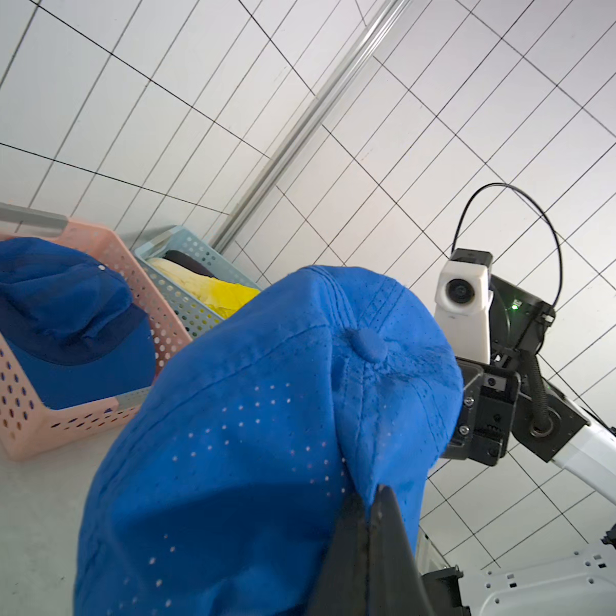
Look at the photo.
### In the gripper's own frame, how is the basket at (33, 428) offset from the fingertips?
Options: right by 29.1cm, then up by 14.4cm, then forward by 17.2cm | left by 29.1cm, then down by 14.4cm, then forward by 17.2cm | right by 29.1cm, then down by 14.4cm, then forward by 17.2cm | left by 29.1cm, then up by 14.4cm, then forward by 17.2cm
left by 29.1cm, then down by 14.4cm, then forward by 17.2cm

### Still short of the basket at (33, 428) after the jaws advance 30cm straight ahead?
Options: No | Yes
No

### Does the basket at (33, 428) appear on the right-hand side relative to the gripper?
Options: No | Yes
No

